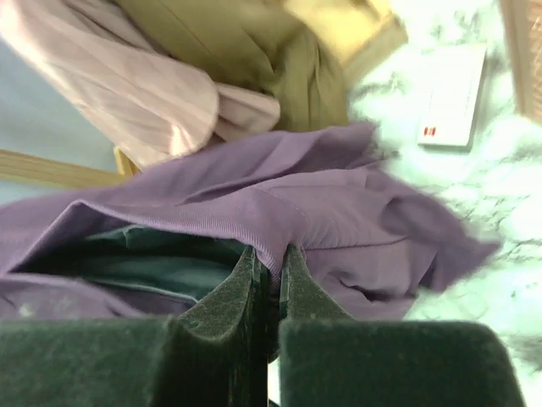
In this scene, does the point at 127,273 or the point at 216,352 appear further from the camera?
the point at 127,273

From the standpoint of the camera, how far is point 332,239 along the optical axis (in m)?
0.198

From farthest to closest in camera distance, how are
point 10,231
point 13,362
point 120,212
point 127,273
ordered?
point 10,231, point 127,273, point 120,212, point 13,362

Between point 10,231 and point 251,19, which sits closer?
point 10,231

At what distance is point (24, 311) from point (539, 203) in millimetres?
445

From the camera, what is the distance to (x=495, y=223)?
386mm

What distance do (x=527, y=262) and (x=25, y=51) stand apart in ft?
1.579

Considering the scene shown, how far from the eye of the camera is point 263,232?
136 millimetres

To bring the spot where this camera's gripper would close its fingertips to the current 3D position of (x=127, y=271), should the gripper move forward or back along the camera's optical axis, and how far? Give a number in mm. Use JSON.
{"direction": "forward", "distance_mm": 29}

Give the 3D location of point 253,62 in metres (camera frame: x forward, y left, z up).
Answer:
(0.433, 0.020, 0.166)

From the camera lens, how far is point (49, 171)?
0.612 m

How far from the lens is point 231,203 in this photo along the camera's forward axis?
0.153m

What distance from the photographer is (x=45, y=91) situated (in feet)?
2.220

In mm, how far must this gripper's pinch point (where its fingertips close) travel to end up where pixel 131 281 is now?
76

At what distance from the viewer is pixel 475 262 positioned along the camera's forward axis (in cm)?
35.3

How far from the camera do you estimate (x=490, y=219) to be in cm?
38.9

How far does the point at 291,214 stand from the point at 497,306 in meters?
0.330

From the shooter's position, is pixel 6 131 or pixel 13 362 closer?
pixel 13 362

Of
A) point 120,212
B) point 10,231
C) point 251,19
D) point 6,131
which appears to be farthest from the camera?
point 6,131

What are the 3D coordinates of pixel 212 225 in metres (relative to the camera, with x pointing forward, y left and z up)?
(0.139, 0.022, -0.008)

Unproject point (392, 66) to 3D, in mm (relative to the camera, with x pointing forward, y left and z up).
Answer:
(484, -163, 184)

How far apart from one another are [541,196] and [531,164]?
0.118 feet

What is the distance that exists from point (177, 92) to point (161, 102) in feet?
0.054

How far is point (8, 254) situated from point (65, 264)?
0.044 m

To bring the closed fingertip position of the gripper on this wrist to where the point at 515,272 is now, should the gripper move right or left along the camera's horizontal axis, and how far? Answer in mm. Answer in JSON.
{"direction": "right", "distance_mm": 254}

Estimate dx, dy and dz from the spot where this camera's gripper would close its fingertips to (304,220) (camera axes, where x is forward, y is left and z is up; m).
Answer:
(0.025, -0.013, 0.012)

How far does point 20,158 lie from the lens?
0.584 m
